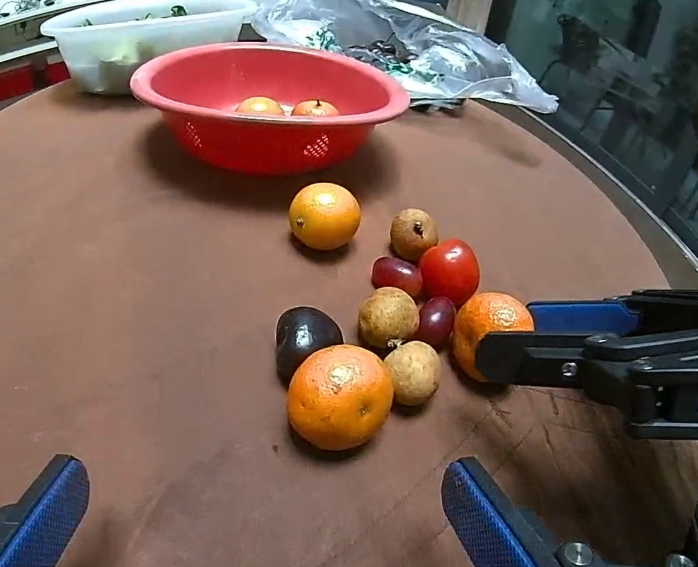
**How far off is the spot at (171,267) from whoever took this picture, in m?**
It's roughly 0.203 m from the lens.

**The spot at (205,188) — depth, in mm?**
The camera is 257 mm from the spot at (205,188).

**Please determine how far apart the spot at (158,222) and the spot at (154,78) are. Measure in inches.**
Estimated: 5.0 in.

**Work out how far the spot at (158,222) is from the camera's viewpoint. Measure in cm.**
22.6 cm from the camera.

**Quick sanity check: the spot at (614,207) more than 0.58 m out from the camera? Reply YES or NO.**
NO

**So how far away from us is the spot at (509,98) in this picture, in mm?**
Looks like 377 mm.

